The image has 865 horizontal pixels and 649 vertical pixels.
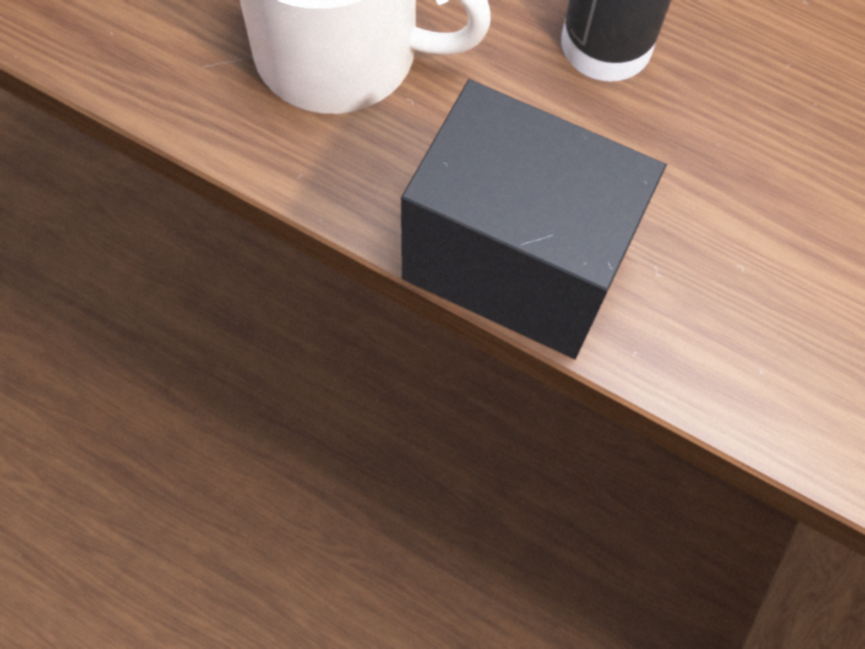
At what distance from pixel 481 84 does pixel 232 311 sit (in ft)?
2.75

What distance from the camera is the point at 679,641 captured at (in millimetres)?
1099

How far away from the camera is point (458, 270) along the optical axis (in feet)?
1.45

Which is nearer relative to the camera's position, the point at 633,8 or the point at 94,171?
the point at 633,8

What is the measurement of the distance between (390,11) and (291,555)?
2.552 ft

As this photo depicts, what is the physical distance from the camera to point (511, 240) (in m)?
0.40

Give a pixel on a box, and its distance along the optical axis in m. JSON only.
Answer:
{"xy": [523, 216], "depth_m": 0.404}

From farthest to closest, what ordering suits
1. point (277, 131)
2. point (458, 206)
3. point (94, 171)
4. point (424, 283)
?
point (94, 171), point (277, 131), point (424, 283), point (458, 206)

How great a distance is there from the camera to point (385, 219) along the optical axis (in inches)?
19.43

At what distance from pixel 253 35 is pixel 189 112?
2.18 inches

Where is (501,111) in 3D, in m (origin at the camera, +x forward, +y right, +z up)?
(0.421, 0.028, 0.086)

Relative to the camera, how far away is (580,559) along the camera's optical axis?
112.7cm

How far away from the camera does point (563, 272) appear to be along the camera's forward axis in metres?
0.40

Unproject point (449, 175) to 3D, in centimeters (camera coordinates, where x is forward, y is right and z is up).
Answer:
(41.0, 0.7, 5.9)

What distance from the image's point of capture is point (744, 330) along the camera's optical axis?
47.7 cm

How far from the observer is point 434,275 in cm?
46.0

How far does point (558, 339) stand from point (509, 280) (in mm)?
45

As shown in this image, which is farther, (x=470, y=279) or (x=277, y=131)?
(x=277, y=131)
